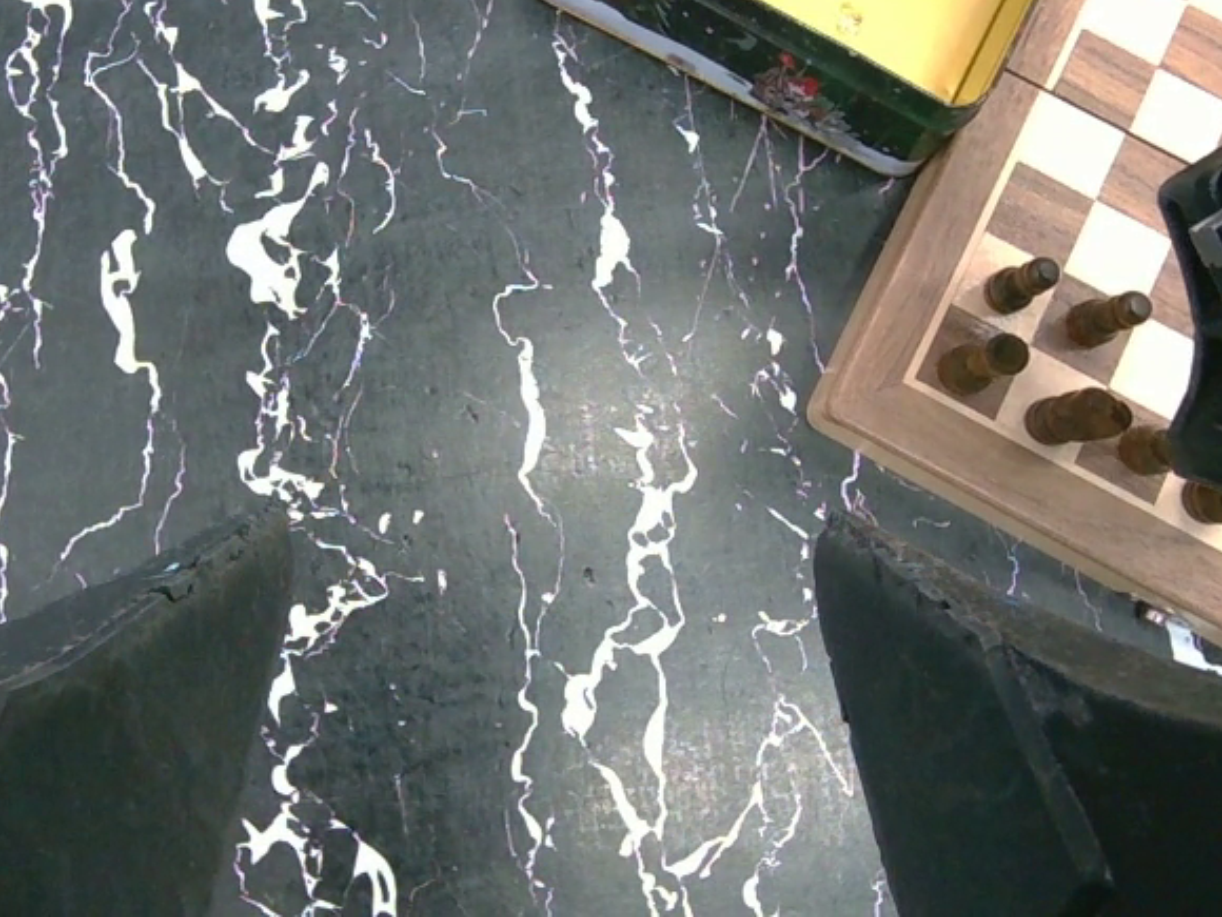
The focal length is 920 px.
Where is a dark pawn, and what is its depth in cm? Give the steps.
Pixel: (1098, 317)
Edges: (1067, 332), (1151, 304)
Size in pixels = sqrt((1151 - 1067)**2 + (332 - 304)**2) = 89 px
Physical size ~ 2.7 cm
Distance = focal length * physical size / size in pixels = 920 * 2.7 / 89 = 27.9 cm
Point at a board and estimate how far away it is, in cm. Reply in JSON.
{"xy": [1043, 180], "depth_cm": 31.9}
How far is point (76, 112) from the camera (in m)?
0.335
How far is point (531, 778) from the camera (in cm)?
31.0
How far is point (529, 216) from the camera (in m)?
0.337
